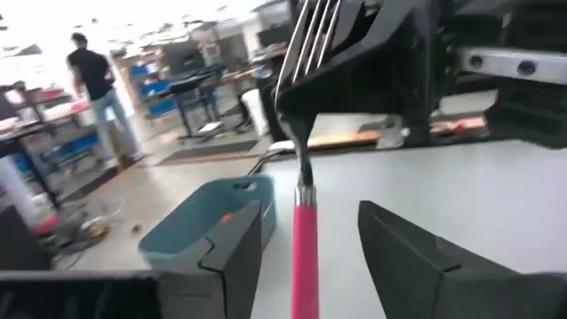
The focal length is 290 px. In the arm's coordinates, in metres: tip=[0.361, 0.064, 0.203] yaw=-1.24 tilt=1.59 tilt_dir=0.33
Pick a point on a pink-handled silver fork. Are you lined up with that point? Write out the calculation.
Pink-handled silver fork: pixel (304, 191)
Where the gripper would land, going straight down: below the picture
Gap right in the picture ≈ -0.003 m
Gap up in the picture ≈ 0.035 m
Picture right, in the arm's axes = (cos(yaw), sin(yaw)) = (cos(-1.24), sin(-1.24)) = (0.325, -0.946)
Picture up, in the arm's axes = (-sin(yaw), cos(yaw)) = (0.946, 0.325)
Move = gap right * picture right + gap up * picture up = -0.003 * (0.325, -0.946) + 0.035 * (0.946, 0.325) = (0.032, 0.014) m
Target = tip + move = (0.361, 0.064) + (0.032, 0.014) = (0.393, 0.078) m
Length of the move = sqrt(0.032^2 + 0.014^2) = 0.035 m
Lined up (within 0.02 m)? 0.035 >= 0.02, so no
